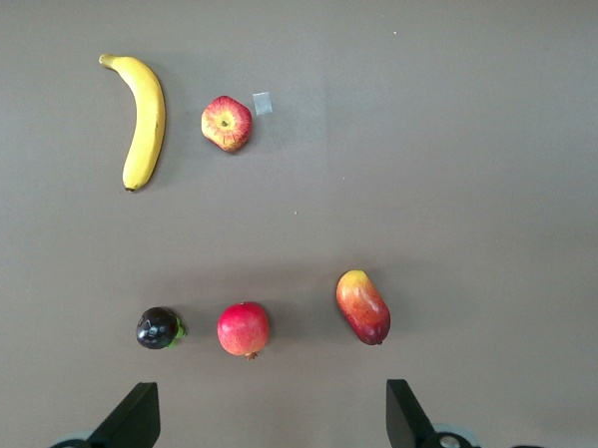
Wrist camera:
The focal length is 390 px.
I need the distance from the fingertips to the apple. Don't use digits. Forty-two centimetres
